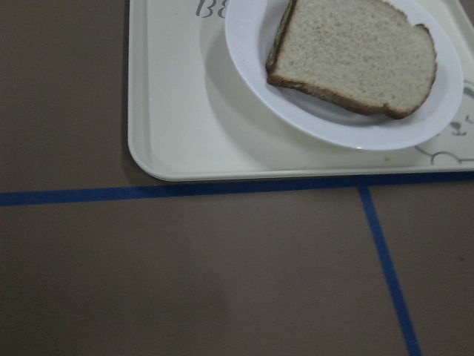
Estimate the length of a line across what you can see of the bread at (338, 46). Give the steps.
Actual size ~ 14.1 cm
Opposite edges: (279, 27), (435, 78)
Size in the image = sqrt((435 - 279)**2 + (78 - 27)**2) = 164 px
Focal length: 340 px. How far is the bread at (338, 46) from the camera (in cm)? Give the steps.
Depth = focal length * actual size / size in the image = 340 * 14.1 / 164 = 29.2 cm
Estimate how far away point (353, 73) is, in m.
0.290
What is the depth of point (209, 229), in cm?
25.7
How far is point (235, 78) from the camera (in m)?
0.317
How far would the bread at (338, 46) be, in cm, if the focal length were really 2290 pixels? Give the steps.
Depth = focal length * actual size / size in the image = 2290 * 14.1 / 164 = 196.9 cm
